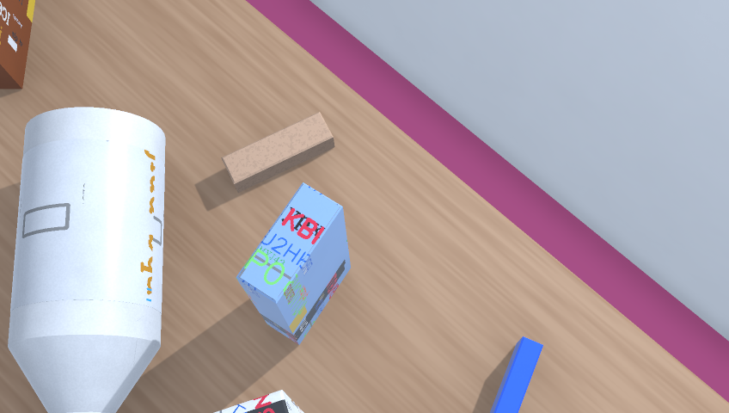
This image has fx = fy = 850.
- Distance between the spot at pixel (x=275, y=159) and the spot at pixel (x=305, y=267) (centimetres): 10.5
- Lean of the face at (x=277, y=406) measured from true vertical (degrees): 90
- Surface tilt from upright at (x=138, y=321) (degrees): 31
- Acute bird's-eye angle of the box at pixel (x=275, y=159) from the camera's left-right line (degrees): 27
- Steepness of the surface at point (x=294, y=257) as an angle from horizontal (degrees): 0
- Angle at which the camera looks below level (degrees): 72
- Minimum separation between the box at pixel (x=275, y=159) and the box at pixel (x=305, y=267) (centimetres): 4.4
